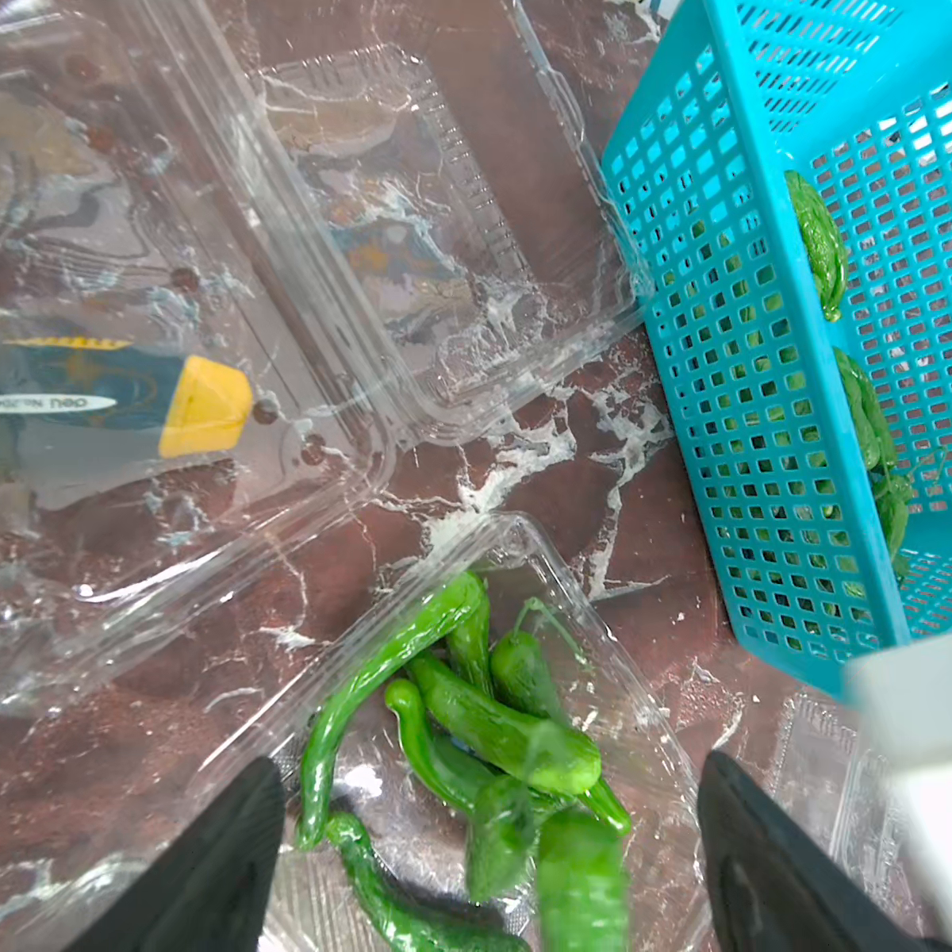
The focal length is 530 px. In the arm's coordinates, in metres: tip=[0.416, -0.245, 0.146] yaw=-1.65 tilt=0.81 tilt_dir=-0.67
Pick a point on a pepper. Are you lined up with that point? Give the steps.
Pepper: pixel (454, 603)
Going straight down, the gripper lands at: (319, 672)
Gap right in the picture ≈ 0.046 m
Gap up in the picture ≈ 0.023 m
Picture right, in the arm's axes = (cos(yaw), sin(yaw)) = (cos(-1.65), sin(-1.65)) = (-0.079, -0.997)
Picture up, in the arm's axes = (-sin(yaw), cos(yaw)) = (0.997, -0.079)
Move = gap right · picture right + gap up · picture up = 0.046 · (-0.079, -0.997) + 0.023 · (0.997, -0.079) = (0.019, -0.048) m
Goal = tip + move = (0.416, -0.245) + (0.019, -0.048) = (0.435, -0.293) m
Length of the move = √(0.019² + (-0.048)²) = 0.052 m
Lined up (within 0.02 m)? 0.052 ≥ 0.02, so no
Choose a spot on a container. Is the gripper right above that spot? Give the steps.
Container: pixel (846, 90)
Going straight down, the gripper lands at: (319, 672)
Gap right in the picture ≈ 0.295 m
Gap up in the picture ≈ 0.319 m
Picture right, in the arm's axes = (cos(yaw), sin(yaw)) = (cos(-1.65), sin(-1.65)) = (-0.079, -0.997)
Picture up, in the arm's axes = (-sin(yaw), cos(yaw)) = (0.997, -0.079)
Move = gap right · picture right + gap up · picture up = 0.295 · (-0.079, -0.997) + 0.319 · (0.997, -0.079) = (0.295, -0.319) m
Goal = tip + move = (0.416, -0.245) + (0.295, -0.319) = (0.711, -0.564) m
Length of the move = √(0.295² + (-0.319)²) = 0.434 m
Lined up (within 0.02 m)? 0.434 ≥ 0.02, so no
